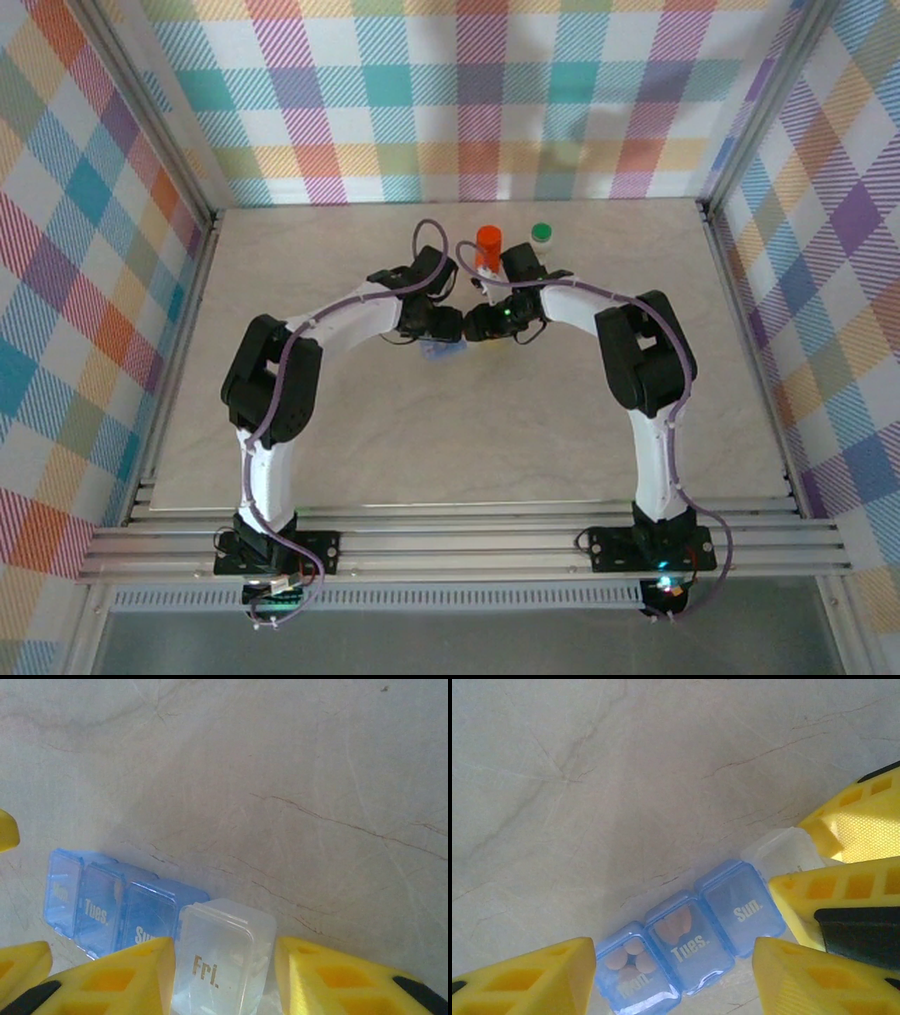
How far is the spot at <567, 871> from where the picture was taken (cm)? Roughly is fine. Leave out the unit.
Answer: 13
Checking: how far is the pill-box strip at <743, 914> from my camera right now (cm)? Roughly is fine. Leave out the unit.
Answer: 12
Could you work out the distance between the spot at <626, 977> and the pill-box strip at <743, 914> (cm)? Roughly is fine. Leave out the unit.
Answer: 6
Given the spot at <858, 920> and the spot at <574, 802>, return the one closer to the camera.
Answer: spot at <858, 920>
